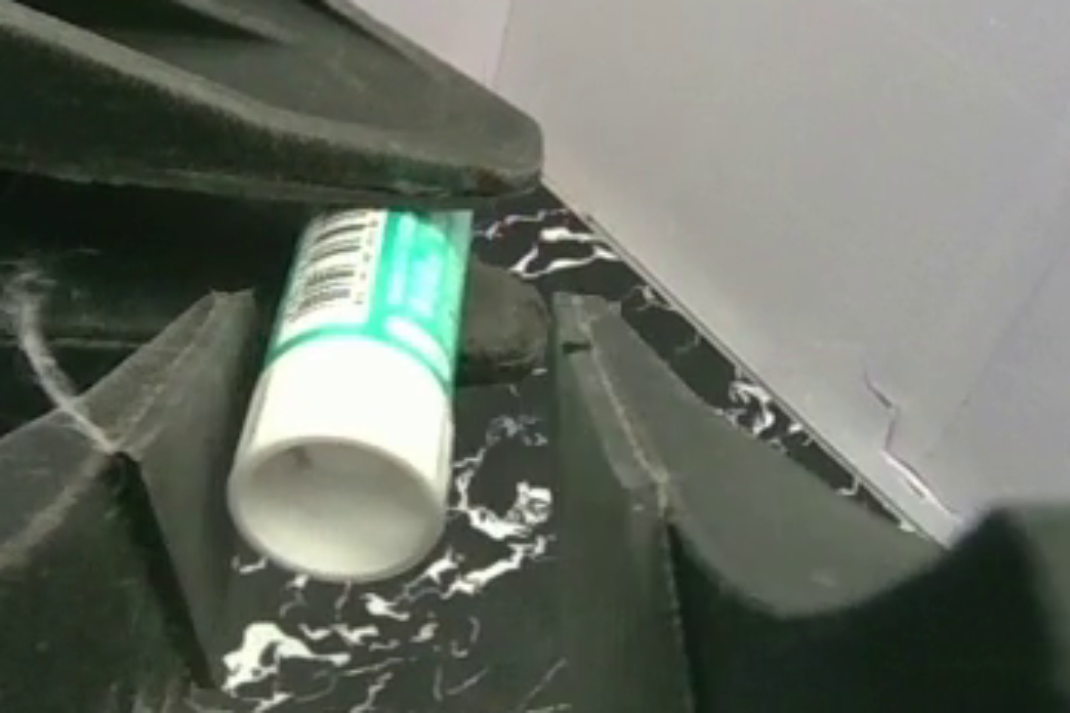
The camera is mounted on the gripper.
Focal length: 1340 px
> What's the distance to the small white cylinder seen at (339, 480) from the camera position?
4.7 in.
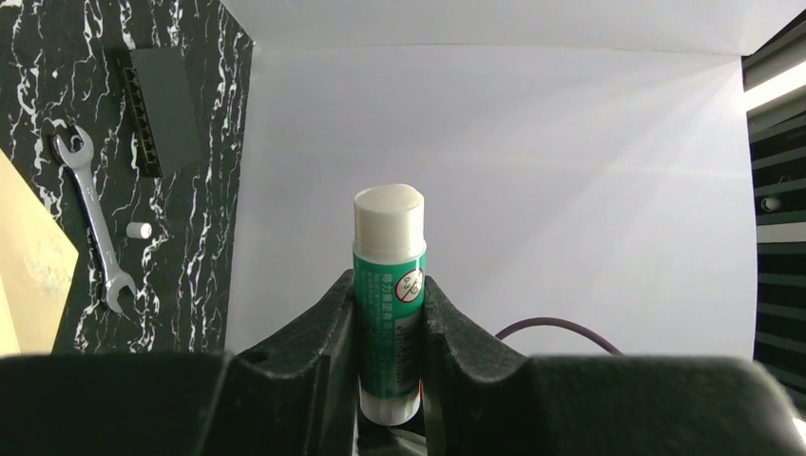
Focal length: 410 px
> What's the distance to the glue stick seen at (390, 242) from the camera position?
3.9 in.
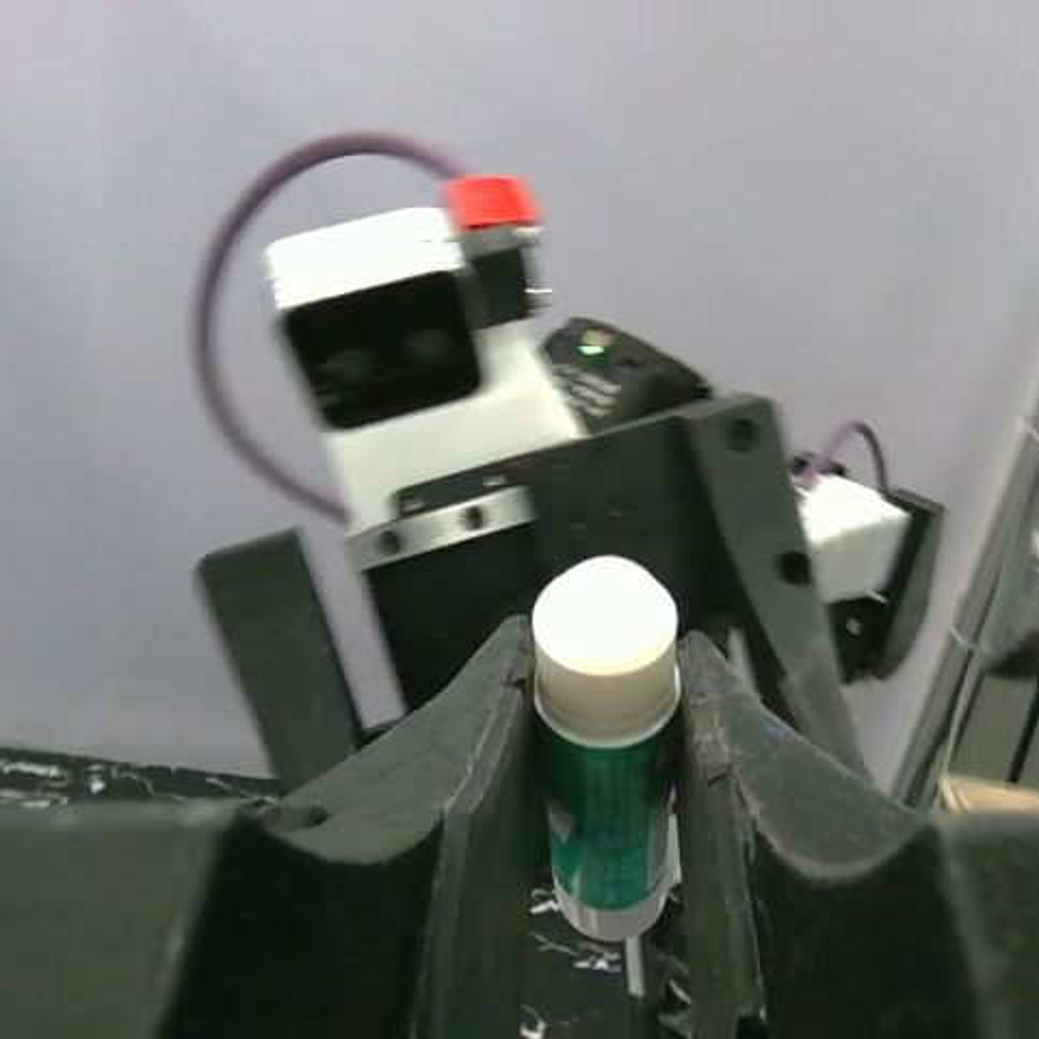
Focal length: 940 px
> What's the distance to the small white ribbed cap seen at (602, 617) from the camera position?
4.4 in.
